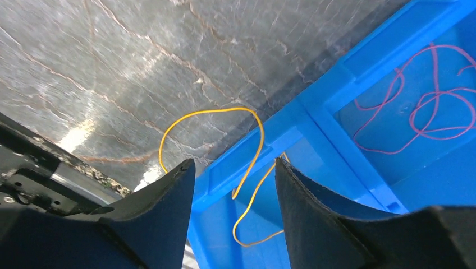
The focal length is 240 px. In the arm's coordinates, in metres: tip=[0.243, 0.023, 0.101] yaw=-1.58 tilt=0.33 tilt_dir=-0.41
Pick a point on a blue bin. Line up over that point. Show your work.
Blue bin: pixel (419, 177)
Going straight down, the gripper lands at: (221, 97)
Error right in the picture ≈ 0.250 m
Error up in the picture ≈ -0.124 m
Picture right, in the arm's axes = (cos(yaw), sin(yaw)) = (cos(-1.58), sin(-1.58)) = (-0.009, -1.000)
Picture up, in the arm's axes = (-sin(yaw), cos(yaw)) = (1.000, -0.009)
Move = error right · picture right + error up · picture up = 0.250 · (-0.009, -1.000) + (-0.124) · (1.000, -0.009) = (-0.126, -0.249) m
New position = tip + move = (0.243, 0.023) + (-0.126, -0.249) = (0.117, -0.226) m
Distance to move = √((-0.126)² + (-0.249)²) = 0.279 m
Lined up to begin with (within 0.02 m)? 0.279 ≥ 0.02, so no
